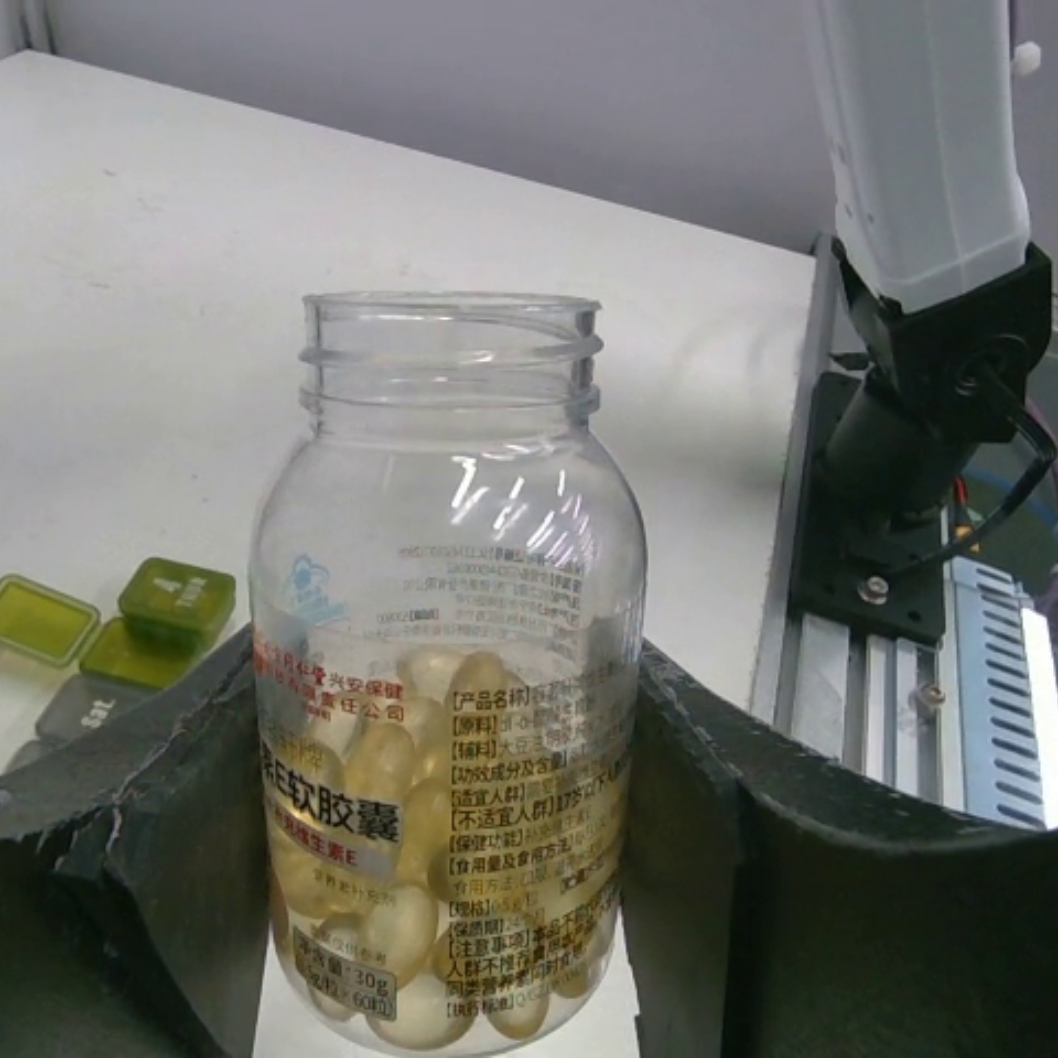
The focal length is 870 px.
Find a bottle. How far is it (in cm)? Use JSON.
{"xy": [450, 560], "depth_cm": 9.3}
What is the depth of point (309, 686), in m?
0.097
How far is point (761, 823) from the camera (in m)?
0.068
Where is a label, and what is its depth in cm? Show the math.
Location: (355, 986)
Edges: (294, 953), (395, 1003)
Size in the image = √((395 − 294)² + (1003 − 953)²) = 113 px
Real size ≈ 1.4 cm
Distance from the camera = focal length × real size / size in the image = 870 × 1.4 / 113 = 10.8 cm
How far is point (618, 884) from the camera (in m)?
0.116
